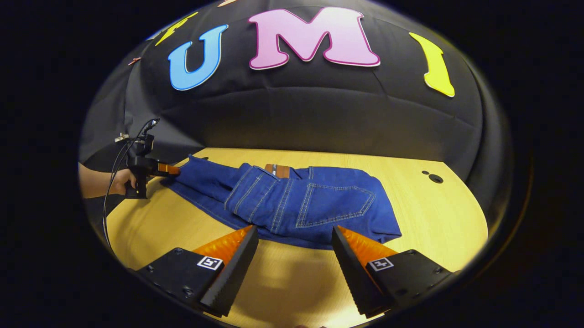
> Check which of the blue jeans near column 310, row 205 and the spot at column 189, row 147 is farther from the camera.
The spot at column 189, row 147 lies farther out.
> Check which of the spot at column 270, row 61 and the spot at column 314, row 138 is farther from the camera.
The spot at column 314, row 138 lies farther out.
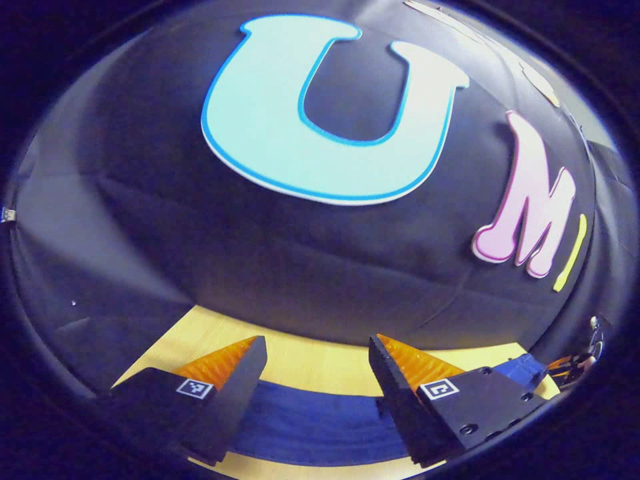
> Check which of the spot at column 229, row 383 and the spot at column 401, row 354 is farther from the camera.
The spot at column 401, row 354 lies farther out.
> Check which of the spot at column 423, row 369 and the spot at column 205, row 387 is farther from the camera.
The spot at column 423, row 369 lies farther out.
